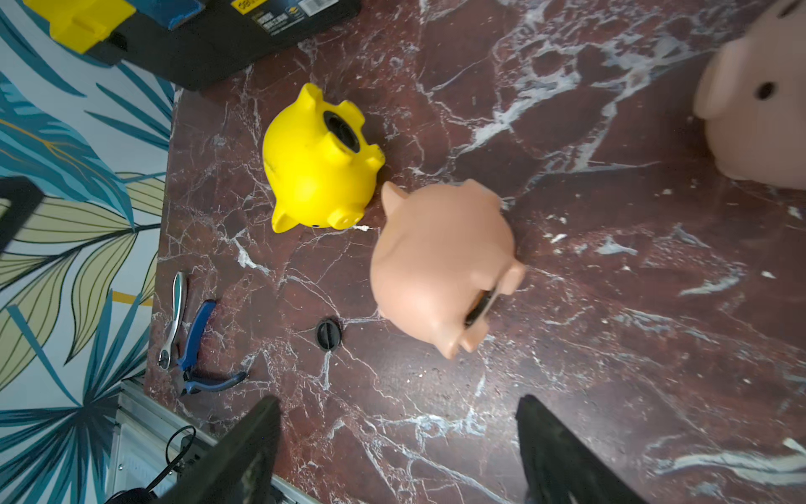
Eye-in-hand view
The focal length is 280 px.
From the camera's view, to sweep the yellow piggy bank located at (323, 165) away from the gripper, do you sweep to the left?
(A) no (B) yes
-> (B) yes
Suppose the image is mirrored top-to-bottom; is the peach piggy bank located at (443, 266) then positioned higher in it than the yellow piggy bank located at (323, 165)?
(A) yes (B) no
-> (A) yes
Suppose the image is rotated 180 degrees. Which of the yellow piggy bank located at (323, 165) or the peach piggy bank located at (443, 266) would end up nearer the top edge?
(A) the yellow piggy bank (B) the peach piggy bank
-> (B) the peach piggy bank
